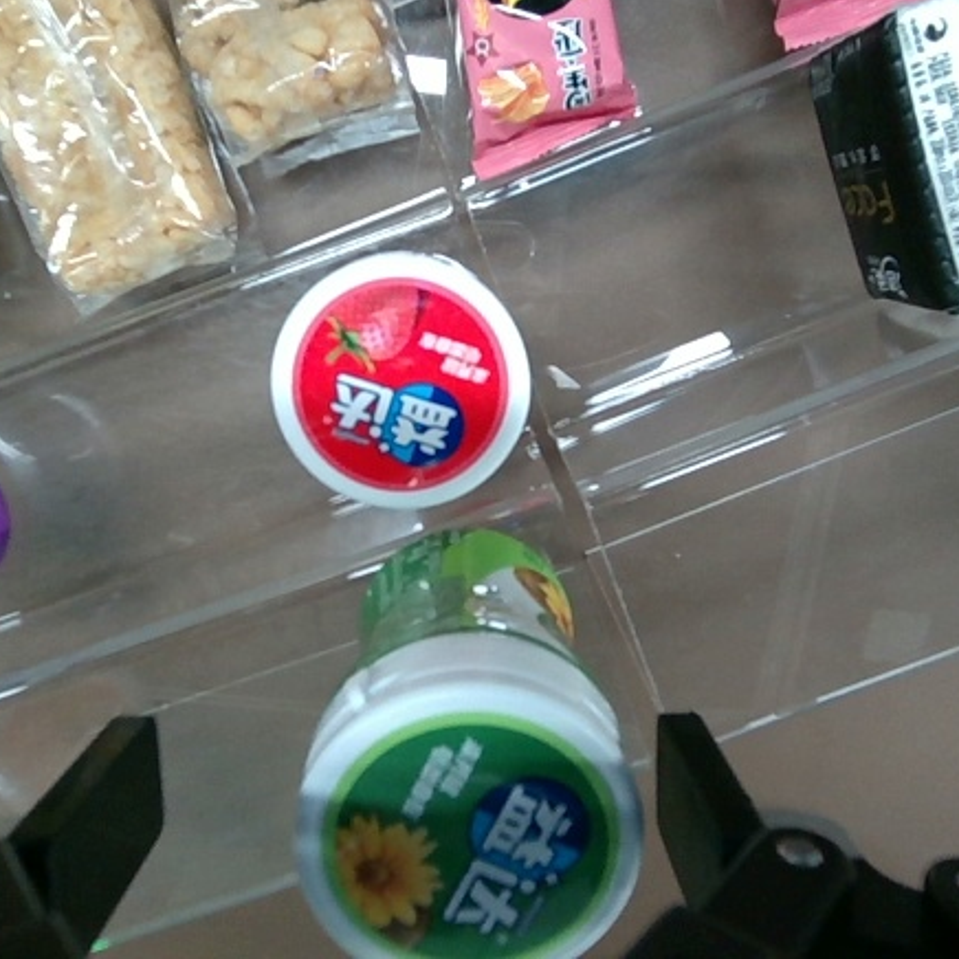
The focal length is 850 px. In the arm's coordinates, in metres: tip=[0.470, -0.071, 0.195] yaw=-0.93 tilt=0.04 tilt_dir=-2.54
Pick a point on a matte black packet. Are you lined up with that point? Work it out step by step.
Matte black packet: at (907, 91)
Going straight down, the gripper lands at: (416, 723)
Gap right in the image ≈ 0.114 m
Gap up in the image ≈ 0.122 m
Image right, in the arm's axes = (cos(yaw), sin(yaw)) = (cos(-0.93), sin(-0.93)) = (0.598, -0.802)
Image up, in the arm's axes = (-sin(yaw), cos(yaw)) = (0.802, 0.598)
Move = gap right × image right + gap up × image up = 0.114 × (0.598, -0.802) + 0.122 × (0.802, 0.598) = (0.166, -0.018) m
Goal = tip + move = (0.470, -0.071) + (0.166, -0.018) = (0.636, -0.089) m
Distance to move = √(0.166² + (-0.018)²) = 0.167 m
Lined up (within 0.02 m)? 0.167 ≥ 0.02, so no
